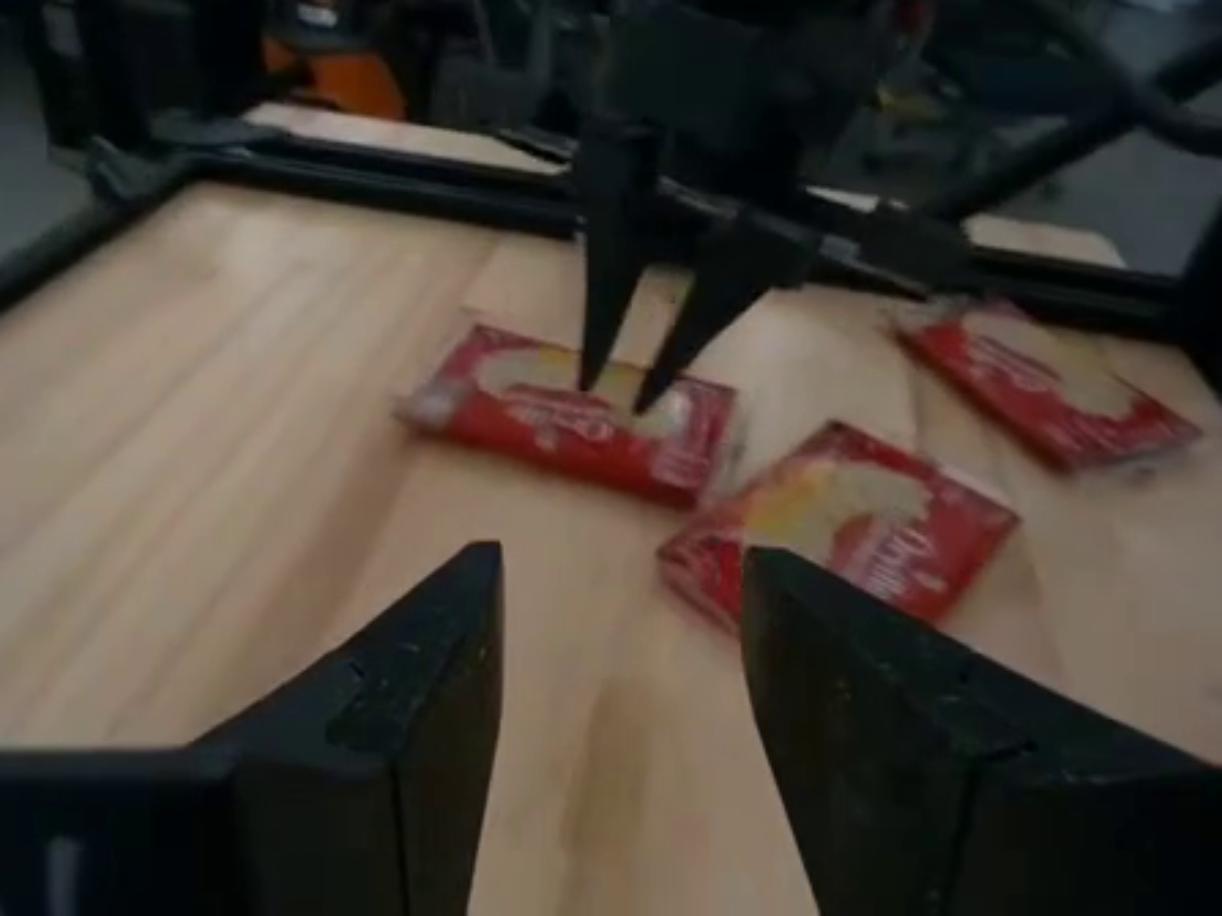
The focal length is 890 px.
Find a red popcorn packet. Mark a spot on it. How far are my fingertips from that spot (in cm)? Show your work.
Where the fingertips would meet: pixel (631, 587), depth ≈ 11.0 cm
Red popcorn packet: pixel (857, 504), depth ≈ 42.9 cm
Forward = object depth − fingertip depth = 42.9 − 11.0 = 31.9 cm
Right of the fingertips ≈ 13.9 cm
Down from the fingertips ≈ 1.6 cm
Straight-line distance = √(forward² + right² + down²) = √(31.9² + 13.9² + 1.6²) = 34.8 cm
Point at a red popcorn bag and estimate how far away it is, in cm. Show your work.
Location: (1075, 411)
Edge pixels: (933, 312), (1141, 458)
Size in pixels = √((1141 − 933)² + (458 − 312)²) = 254 px
Physical size ≈ 16.0 cm
Depth = focal length × physical size ÷ size in pixels = 890 × 16.0 ÷ 254 = 56.1 cm
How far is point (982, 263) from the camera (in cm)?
66.9
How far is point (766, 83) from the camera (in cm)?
26.4
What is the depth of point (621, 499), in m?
0.442
